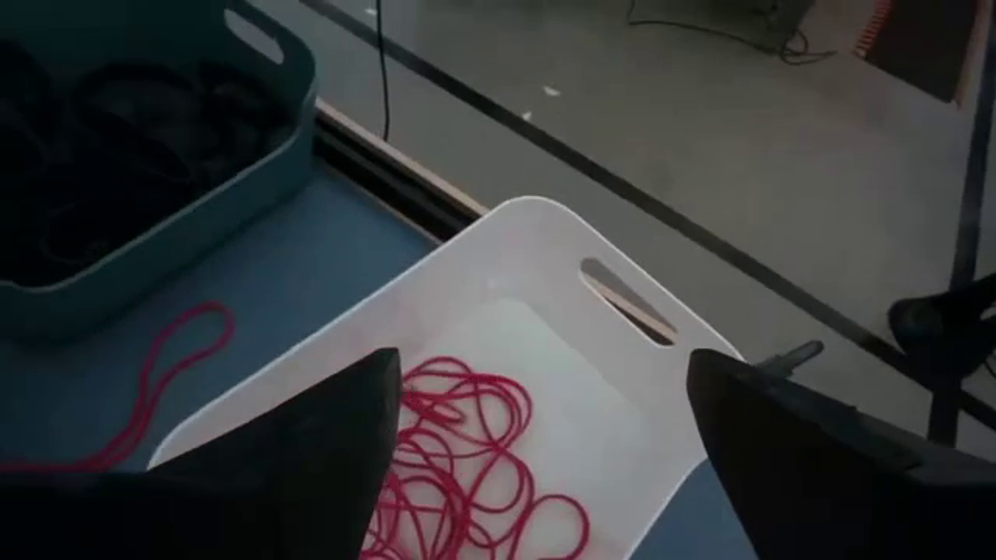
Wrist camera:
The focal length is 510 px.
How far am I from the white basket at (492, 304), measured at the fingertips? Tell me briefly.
It's 7.1 in.
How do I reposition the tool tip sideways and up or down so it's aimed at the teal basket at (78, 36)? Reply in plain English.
9.4 in left and 3.3 in up to line up with the teal basket at (78, 36).
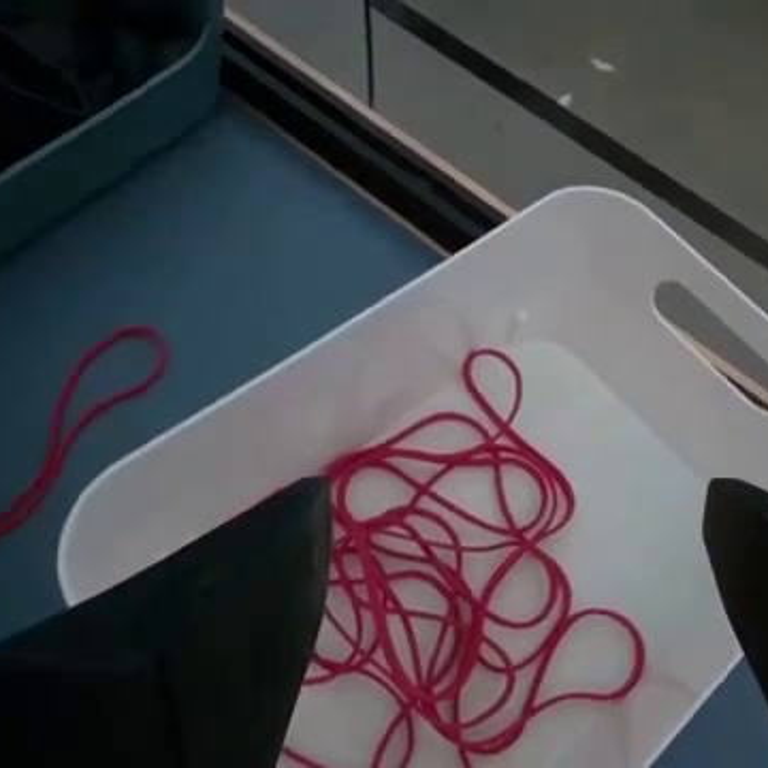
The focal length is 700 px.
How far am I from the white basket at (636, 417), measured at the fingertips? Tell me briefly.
It's 6.9 in.
